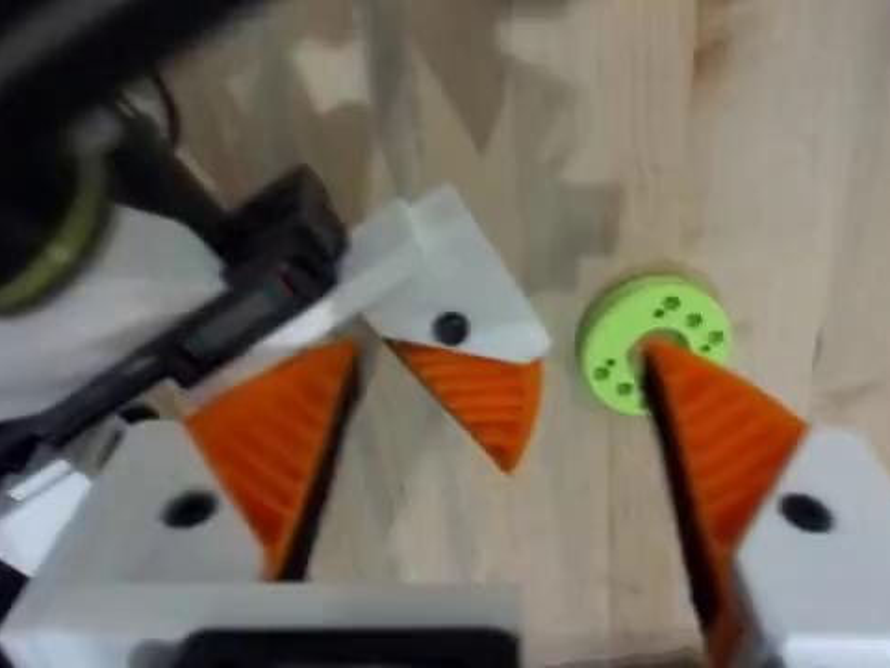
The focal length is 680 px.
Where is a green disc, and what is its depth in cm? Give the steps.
Location: (653, 307)
Endpoints: (585, 378), (713, 299)
Apparent span = sqrt((713 - 585)^2 + (378 - 299)^2) = 150 px
Real span ≈ 8.5 cm
Depth = focal length * real span / apparent span = 680 * 8.5 / 150 = 38.5 cm
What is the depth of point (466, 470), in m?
0.448
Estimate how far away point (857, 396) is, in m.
0.450
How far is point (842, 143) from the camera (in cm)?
36.5
